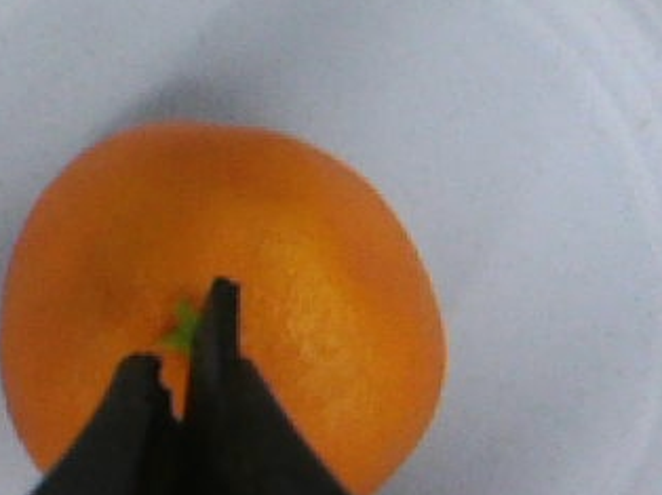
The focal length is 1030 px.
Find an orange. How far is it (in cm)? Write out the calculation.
Location: (169, 207)
Edges: (5, 285), (440, 323)
Size in the image = √((440 - 5)² + (323 - 285)²) = 437 px
Real size ≈ 7.0 cm
Depth = focal length × real size / size in the image = 1030 × 7.0 / 437 = 16.5 cm
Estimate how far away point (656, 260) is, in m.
0.21
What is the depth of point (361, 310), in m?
0.15
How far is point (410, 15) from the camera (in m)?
0.22
